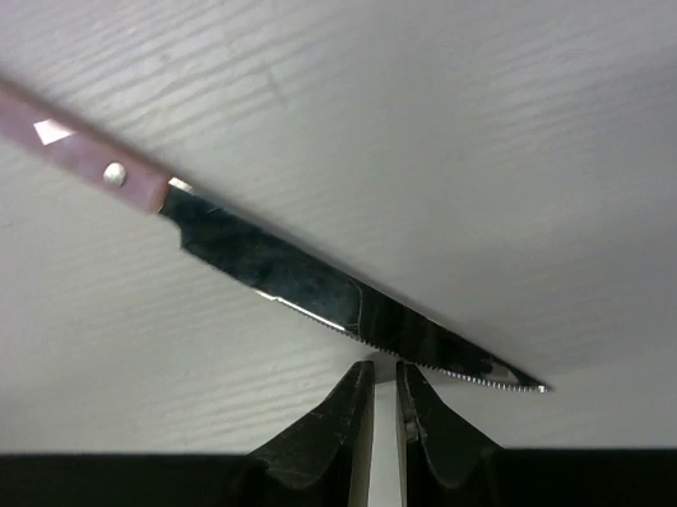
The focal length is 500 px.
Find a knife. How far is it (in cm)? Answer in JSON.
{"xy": [218, 232], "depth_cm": 13.7}
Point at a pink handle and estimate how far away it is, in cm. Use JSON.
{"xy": [12, 114], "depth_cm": 13.1}
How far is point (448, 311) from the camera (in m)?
0.143
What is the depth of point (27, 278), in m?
0.149
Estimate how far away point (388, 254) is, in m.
0.138
